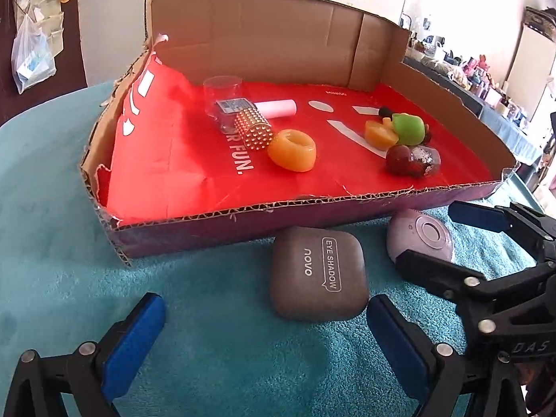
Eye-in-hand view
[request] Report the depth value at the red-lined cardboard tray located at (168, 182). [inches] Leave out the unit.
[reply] 5
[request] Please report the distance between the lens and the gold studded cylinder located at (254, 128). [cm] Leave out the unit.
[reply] 18
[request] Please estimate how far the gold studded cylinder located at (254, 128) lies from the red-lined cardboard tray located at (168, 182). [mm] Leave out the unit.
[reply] 80
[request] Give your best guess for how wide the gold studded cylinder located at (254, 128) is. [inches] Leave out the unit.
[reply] 1
